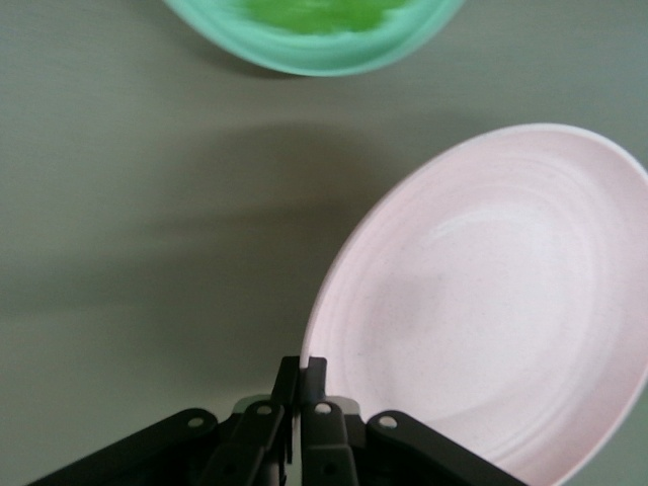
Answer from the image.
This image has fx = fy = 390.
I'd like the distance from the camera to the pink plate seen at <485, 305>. 0.195m
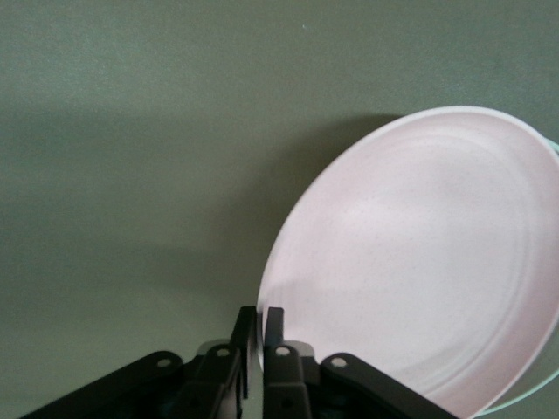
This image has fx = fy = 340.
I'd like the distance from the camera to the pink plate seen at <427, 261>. 0.195m
